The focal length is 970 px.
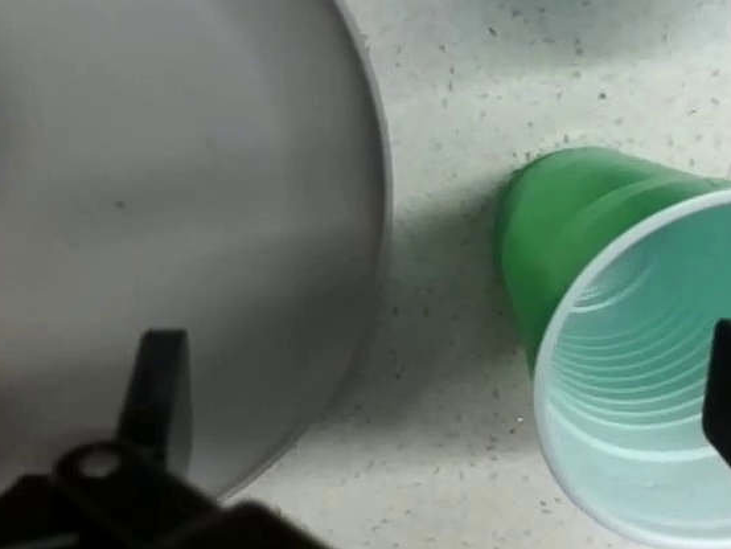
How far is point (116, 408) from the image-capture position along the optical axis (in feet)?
1.11

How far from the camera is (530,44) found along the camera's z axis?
317 millimetres

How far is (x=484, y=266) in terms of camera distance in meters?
0.34

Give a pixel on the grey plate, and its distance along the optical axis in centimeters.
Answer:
[153, 80], 30.4 centimeters

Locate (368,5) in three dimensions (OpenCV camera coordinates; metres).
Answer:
(0.000, -0.085, 0.307)

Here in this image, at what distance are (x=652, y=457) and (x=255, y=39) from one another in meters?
0.17

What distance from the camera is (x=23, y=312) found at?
32.4 cm

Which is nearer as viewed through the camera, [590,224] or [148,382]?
[148,382]

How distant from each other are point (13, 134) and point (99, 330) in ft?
0.24

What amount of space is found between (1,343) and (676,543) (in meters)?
0.22

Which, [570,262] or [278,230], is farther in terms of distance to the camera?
[278,230]

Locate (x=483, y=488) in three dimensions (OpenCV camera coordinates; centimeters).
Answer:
(4.3, 8.0, 36.9)

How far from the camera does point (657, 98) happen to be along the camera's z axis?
0.33 metres

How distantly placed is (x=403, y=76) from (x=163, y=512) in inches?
9.20

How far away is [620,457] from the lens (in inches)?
10.39

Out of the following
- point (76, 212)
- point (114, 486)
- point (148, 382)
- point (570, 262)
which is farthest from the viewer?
point (76, 212)

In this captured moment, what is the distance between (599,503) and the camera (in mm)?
240

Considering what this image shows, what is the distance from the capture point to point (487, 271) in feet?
1.12
